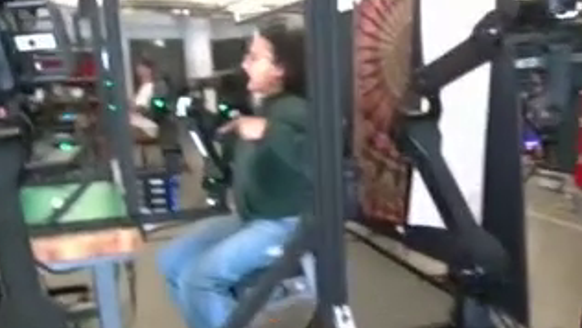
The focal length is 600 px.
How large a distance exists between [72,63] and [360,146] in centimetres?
375.4

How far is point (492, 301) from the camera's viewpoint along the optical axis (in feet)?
2.914

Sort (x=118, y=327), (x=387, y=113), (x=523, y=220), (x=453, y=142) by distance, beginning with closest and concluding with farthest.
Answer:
(x=118, y=327) → (x=523, y=220) → (x=453, y=142) → (x=387, y=113)

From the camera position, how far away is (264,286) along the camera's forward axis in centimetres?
77.7

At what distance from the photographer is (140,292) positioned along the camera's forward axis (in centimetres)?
319.1

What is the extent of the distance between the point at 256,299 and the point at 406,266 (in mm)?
3228

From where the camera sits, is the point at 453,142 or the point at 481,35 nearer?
the point at 481,35

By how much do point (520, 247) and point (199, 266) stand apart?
55.99 inches

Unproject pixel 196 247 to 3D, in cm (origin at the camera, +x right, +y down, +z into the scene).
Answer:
(-35.8, 33.2, 241.4)

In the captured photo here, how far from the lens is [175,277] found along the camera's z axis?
2462 mm

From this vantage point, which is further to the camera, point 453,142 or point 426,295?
point 426,295

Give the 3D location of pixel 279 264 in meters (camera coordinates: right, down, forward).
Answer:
(-0.014, 0.131, 0.781)

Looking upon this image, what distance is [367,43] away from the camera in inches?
155.36

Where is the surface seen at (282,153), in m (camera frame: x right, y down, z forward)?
(-0.020, -0.032, 2.167)

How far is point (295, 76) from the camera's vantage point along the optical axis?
233.6 centimetres

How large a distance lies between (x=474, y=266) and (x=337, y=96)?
0.332 metres

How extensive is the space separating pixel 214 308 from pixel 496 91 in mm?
1496

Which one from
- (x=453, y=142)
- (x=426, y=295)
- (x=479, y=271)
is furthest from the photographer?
(x=426, y=295)

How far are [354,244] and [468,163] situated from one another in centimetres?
185.2

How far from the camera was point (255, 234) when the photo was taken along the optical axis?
2251 millimetres

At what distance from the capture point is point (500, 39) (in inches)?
31.75

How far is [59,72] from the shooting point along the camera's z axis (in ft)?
1.635

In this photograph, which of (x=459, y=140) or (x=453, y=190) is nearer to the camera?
(x=453, y=190)
